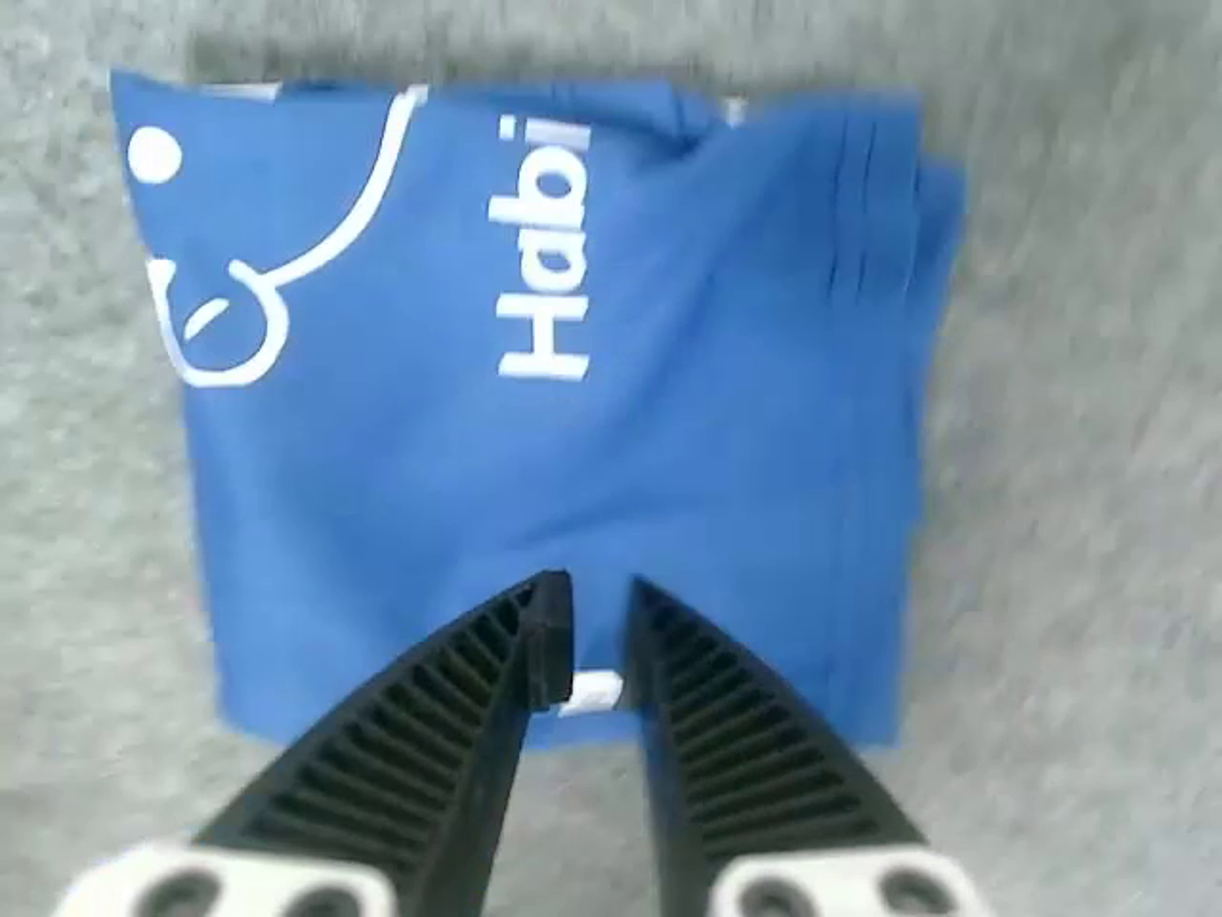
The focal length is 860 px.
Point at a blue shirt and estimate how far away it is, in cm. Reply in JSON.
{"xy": [556, 383], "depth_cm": 19.5}
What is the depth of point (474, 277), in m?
0.187
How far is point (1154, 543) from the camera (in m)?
0.228
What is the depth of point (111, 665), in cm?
23.6
